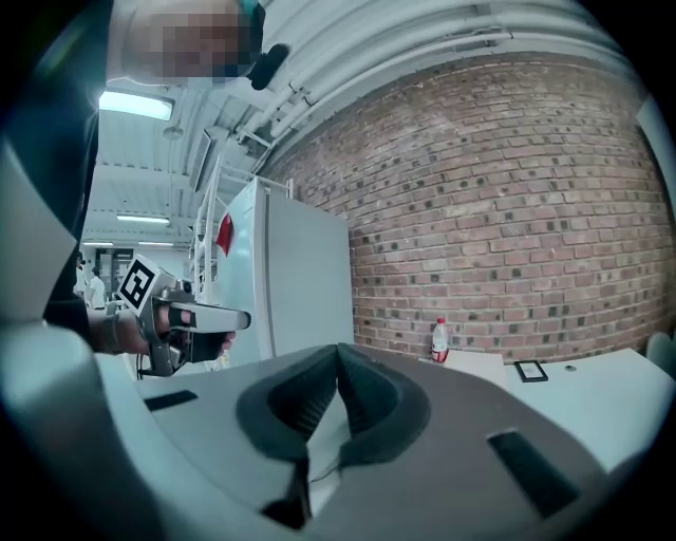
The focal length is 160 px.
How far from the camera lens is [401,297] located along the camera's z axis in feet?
2.514

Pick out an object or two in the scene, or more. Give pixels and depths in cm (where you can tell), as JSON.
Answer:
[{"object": "white cabinet", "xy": [290, 285], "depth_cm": 55.6}, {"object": "water bottle", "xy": [439, 340]}]

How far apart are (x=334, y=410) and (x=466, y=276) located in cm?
92.2

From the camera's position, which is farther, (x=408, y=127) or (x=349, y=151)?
(x=349, y=151)

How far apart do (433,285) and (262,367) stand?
2.533 ft

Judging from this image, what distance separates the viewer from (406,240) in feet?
2.473

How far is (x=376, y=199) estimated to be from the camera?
2.782 feet

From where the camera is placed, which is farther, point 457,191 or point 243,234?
point 457,191

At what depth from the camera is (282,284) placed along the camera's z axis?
0.529 metres

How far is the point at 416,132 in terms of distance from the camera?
67.6 cm

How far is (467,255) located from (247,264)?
853 mm

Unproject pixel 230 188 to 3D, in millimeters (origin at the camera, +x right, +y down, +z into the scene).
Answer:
(-761, -553, 932)

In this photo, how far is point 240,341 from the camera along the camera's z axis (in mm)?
534

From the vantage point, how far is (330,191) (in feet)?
3.472

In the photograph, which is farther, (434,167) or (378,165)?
(378,165)

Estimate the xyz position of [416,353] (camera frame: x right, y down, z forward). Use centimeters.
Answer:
(39.7, 44.1, 70.4)

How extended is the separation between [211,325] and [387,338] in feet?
2.742

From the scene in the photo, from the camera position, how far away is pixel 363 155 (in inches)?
34.93
